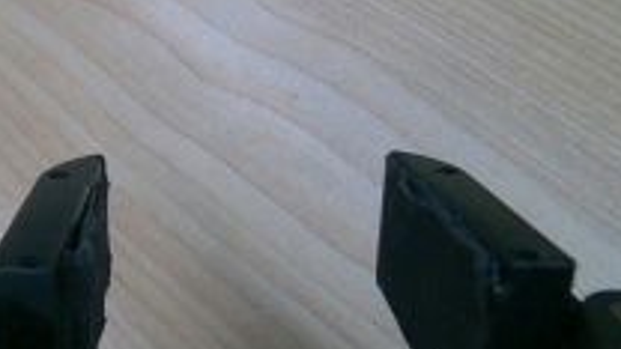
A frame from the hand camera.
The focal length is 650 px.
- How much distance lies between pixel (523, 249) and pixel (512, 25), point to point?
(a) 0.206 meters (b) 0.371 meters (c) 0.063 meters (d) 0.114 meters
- d
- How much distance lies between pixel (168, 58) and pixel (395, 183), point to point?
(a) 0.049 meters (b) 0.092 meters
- b
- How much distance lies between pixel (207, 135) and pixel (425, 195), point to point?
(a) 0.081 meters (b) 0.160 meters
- a
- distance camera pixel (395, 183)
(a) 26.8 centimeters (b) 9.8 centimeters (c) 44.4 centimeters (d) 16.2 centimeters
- b
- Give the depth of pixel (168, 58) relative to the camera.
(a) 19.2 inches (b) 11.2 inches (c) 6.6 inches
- c
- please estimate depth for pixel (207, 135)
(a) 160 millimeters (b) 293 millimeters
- a
